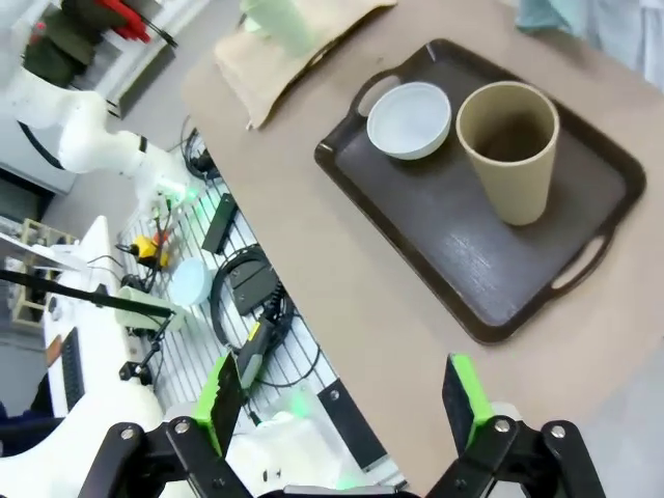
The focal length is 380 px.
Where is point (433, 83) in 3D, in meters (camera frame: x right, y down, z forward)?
(0.151, -0.268, 0.514)

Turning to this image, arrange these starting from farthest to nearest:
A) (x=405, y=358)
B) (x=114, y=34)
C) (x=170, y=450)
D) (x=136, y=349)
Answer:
(x=114, y=34)
(x=136, y=349)
(x=405, y=358)
(x=170, y=450)

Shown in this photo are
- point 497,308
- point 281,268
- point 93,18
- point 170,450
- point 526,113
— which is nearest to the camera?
point 170,450

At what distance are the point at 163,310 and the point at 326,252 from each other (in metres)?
0.433

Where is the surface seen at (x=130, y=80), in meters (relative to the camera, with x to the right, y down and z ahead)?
(-2.322, -2.055, 3.517)

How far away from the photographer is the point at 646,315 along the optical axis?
29.9 cm

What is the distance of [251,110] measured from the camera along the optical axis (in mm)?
711

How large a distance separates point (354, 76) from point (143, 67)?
4087mm

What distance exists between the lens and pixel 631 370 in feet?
0.962

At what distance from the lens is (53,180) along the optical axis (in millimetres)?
3498

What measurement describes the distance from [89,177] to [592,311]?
4311 millimetres

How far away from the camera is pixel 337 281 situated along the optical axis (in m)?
0.505

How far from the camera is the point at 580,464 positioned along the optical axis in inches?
2.76

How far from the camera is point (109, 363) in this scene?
2.884ft

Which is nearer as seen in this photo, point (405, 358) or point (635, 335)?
point (635, 335)

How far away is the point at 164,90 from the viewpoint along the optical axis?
300.2 cm

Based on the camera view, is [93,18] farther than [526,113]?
Yes

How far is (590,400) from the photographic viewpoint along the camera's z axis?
309 millimetres

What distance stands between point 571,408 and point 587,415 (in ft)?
0.072

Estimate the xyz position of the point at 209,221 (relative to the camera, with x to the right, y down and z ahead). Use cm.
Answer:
(-31.1, -9.7, 90.5)

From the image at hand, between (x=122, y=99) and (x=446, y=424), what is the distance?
4.604m

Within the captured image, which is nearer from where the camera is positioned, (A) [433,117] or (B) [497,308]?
(B) [497,308]

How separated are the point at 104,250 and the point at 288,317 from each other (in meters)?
0.756
